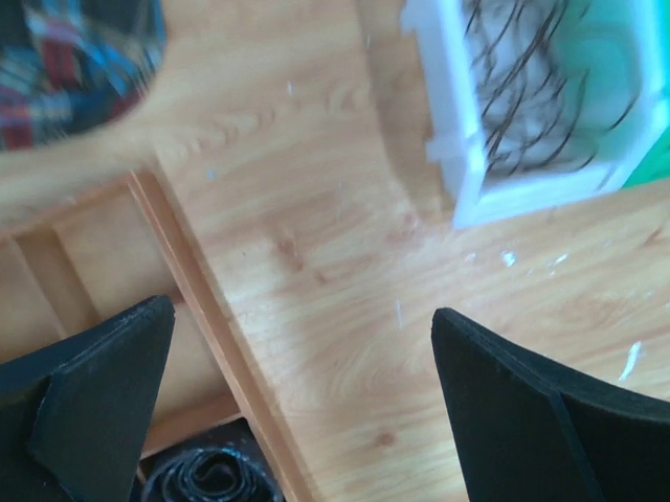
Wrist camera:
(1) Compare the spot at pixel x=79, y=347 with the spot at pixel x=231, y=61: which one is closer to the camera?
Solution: The spot at pixel x=79, y=347.
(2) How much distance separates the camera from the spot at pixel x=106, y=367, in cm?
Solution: Approx. 9.8 centimetres.
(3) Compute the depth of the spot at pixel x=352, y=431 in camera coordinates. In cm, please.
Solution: Approx. 36.1 centimetres.
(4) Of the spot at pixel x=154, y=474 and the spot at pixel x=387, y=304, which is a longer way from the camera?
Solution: The spot at pixel x=387, y=304.
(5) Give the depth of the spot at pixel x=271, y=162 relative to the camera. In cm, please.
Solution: Approx. 32.6 centimetres.
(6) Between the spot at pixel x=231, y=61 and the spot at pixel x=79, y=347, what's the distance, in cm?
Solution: Approx. 26.8 centimetres.
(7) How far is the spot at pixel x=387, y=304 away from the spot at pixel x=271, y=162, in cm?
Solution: Approx. 13.8 centimetres.
